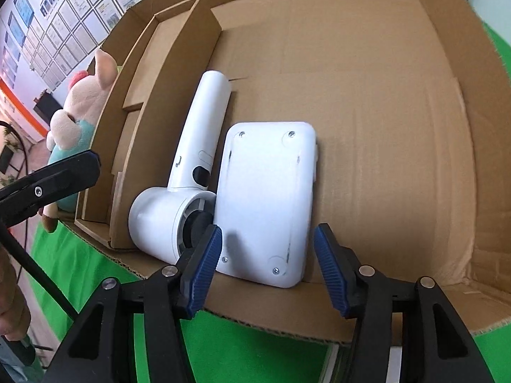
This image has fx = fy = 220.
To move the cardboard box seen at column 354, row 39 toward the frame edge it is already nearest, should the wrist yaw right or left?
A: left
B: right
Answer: A: left
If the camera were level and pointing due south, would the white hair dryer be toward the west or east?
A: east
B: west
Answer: A: east
